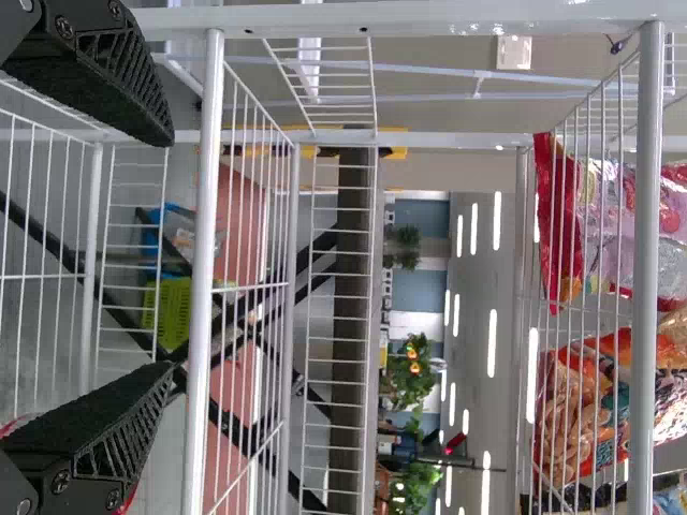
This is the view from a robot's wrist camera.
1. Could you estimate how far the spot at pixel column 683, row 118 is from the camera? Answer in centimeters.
about 143.5 centimeters
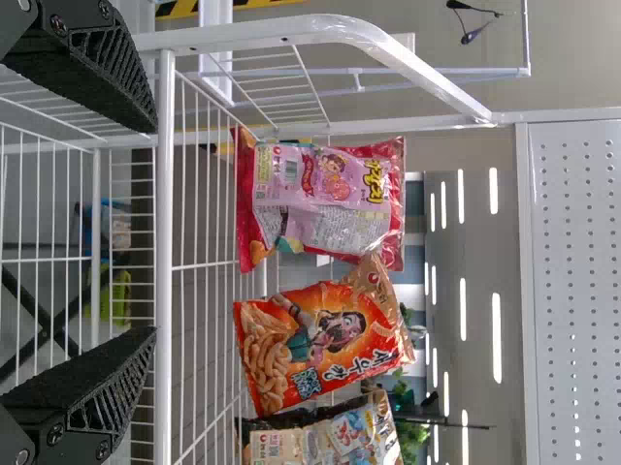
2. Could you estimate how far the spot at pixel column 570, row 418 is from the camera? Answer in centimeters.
about 46.3 centimeters
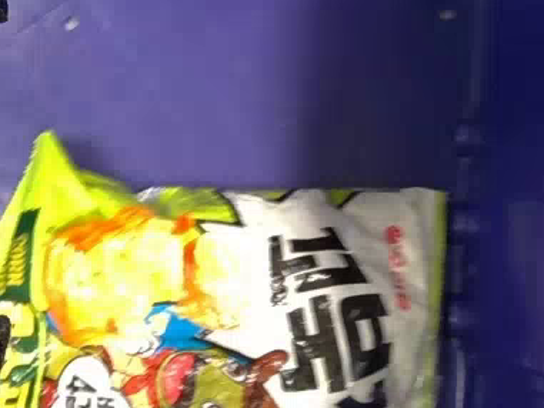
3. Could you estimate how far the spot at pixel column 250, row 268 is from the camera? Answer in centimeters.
about 26.3 centimeters
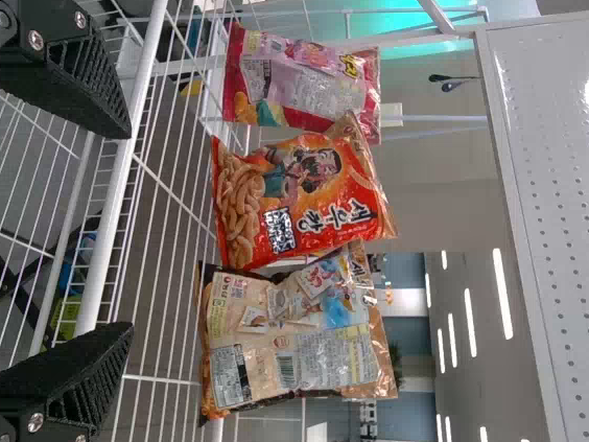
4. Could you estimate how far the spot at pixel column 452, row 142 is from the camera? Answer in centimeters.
about 169.0 centimeters
